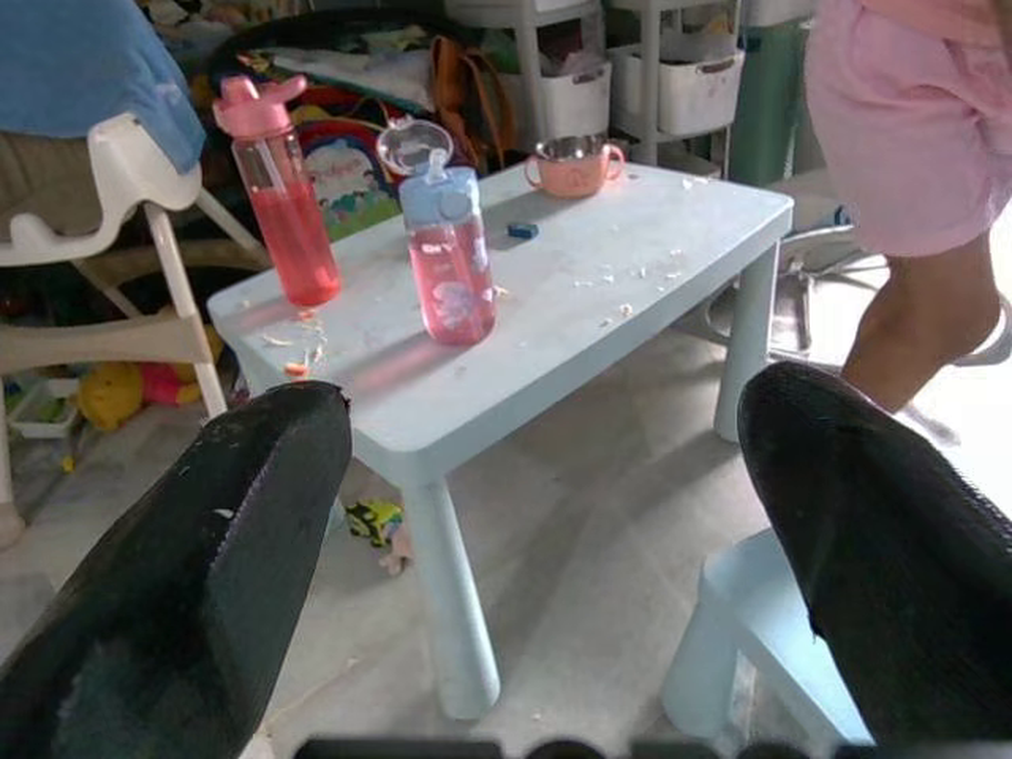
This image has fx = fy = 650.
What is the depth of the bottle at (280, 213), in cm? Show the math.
Actual size ≈ 25.2 cm
Edge pixels: (258, 90), (296, 303)
Size in the image = √((296 - 258)² + (303 - 90)²) = 216 px
Distance from the camera = focal length × actual size / size in the image = 650 × 25.2 / 216 = 75.8 cm
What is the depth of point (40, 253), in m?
1.02
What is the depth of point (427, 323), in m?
0.72
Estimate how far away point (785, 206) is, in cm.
90.9
